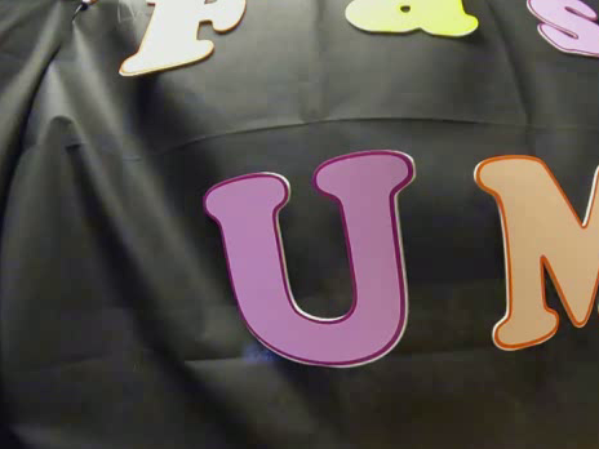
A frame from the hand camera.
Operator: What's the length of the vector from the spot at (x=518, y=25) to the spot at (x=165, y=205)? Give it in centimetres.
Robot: Just about 69.0 cm.
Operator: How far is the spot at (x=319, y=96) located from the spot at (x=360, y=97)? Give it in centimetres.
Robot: Close to 6.0 cm.
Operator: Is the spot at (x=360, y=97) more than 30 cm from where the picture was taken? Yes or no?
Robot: yes
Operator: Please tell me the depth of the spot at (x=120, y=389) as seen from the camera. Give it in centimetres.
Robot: That's 53.1 cm.
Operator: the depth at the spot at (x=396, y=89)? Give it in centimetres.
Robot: Its depth is about 58.7 cm.
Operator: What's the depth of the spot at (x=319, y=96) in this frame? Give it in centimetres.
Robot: Somewhere near 60.0 cm.
